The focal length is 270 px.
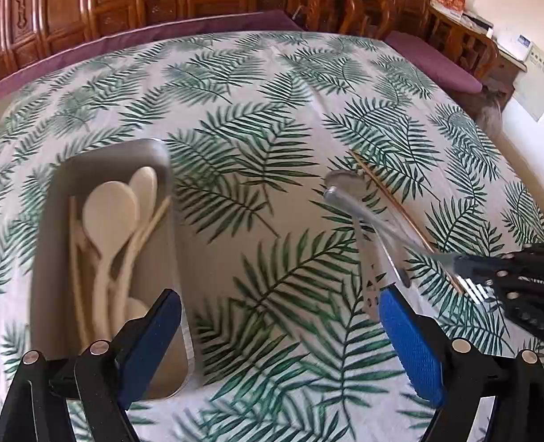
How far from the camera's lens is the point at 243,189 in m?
0.267

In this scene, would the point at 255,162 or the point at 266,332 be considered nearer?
the point at 266,332

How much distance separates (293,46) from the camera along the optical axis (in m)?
0.486

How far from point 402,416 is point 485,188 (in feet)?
1.096

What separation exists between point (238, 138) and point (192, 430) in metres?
0.289

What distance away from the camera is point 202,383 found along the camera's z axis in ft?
0.554

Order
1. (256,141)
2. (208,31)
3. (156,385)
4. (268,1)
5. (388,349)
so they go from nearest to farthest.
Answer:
(156,385), (388,349), (256,141), (208,31), (268,1)

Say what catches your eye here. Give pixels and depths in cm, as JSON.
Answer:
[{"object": "grey tray", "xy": [156, 262], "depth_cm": 21.5}, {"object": "leaf-print cloth", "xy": [263, 101], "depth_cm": 35.4}]

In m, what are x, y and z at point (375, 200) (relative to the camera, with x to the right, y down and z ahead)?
(0.110, -0.022, 0.276)

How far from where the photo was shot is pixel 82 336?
6.50 inches

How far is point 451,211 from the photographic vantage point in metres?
0.280

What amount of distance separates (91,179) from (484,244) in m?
0.444

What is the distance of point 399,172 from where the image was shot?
1.000ft

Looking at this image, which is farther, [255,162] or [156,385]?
[255,162]

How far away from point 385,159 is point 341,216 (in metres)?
0.116

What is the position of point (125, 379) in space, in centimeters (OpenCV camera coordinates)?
(-4.5, 4.8, 6.4)

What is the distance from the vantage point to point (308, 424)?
6.19 inches

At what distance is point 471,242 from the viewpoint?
0.845 ft
